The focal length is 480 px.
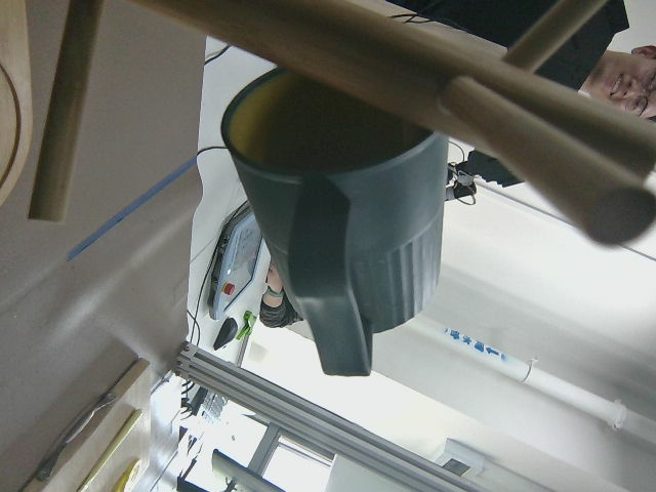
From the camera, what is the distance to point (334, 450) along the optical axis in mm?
744

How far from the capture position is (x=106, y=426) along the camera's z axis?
1.926 feet

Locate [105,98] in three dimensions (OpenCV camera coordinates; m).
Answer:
(-0.167, -0.112, 0.355)

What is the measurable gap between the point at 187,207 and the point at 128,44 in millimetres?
240

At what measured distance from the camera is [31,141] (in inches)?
12.07

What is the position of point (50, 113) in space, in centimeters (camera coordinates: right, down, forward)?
(-8.2, -4.0, 14.1)

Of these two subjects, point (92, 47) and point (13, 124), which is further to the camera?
point (13, 124)

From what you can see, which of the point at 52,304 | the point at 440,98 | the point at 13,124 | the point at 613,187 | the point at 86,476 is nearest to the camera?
the point at 613,187

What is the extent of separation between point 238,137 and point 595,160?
0.130 meters

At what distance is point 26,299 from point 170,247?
0.704 ft

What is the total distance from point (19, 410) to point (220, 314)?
76.7cm

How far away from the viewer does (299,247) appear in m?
0.148

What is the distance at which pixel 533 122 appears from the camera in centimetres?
8.6

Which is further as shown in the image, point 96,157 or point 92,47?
point 96,157

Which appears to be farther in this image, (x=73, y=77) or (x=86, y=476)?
(x=86, y=476)

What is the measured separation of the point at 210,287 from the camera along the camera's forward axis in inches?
44.11

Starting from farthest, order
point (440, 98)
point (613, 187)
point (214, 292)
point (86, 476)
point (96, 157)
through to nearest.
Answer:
point (214, 292), point (86, 476), point (96, 157), point (440, 98), point (613, 187)

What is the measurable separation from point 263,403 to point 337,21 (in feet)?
2.326

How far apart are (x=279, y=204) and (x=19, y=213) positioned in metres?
0.258

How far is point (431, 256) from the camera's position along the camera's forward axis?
189mm

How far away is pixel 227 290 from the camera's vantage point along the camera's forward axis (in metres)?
1.112

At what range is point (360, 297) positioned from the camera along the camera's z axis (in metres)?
0.183

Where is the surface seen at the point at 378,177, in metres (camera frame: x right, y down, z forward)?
(0.015, -0.022, 0.145)
